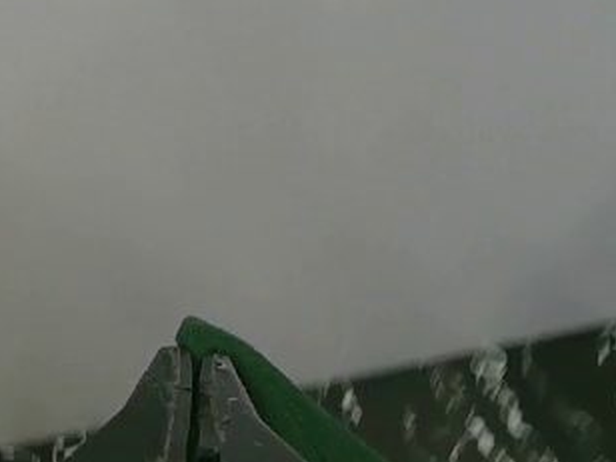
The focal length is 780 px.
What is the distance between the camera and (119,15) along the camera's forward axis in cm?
40.5

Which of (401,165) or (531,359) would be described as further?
(531,359)

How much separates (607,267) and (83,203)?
0.455m

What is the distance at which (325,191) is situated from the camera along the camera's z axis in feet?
1.761

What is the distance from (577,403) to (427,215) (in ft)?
0.912

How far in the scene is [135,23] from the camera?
412 millimetres

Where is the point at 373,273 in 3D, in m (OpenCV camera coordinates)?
(0.048, 0.033, 0.613)

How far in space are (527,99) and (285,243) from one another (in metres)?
0.186

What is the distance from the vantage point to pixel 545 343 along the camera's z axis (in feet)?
2.495

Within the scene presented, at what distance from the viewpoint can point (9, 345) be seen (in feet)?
1.785

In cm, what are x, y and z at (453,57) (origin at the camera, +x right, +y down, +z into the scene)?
(8.6, -10.5, 49.5)

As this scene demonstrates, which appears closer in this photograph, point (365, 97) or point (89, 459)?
point (89, 459)

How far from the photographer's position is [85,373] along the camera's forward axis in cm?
59.1

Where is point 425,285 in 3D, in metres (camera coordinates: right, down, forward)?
(0.092, 0.044, 0.643)

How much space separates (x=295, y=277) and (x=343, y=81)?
0.167 m

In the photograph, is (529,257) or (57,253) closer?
(57,253)

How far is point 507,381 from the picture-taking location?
754 millimetres

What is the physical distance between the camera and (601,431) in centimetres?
71.8

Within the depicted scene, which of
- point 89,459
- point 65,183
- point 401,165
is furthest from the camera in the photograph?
point 401,165

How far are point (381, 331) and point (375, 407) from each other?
0.094m

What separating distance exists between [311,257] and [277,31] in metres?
0.190

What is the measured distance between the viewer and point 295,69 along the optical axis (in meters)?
0.464

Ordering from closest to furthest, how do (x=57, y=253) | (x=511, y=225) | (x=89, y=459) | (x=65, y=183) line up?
(x=89, y=459)
(x=65, y=183)
(x=57, y=253)
(x=511, y=225)
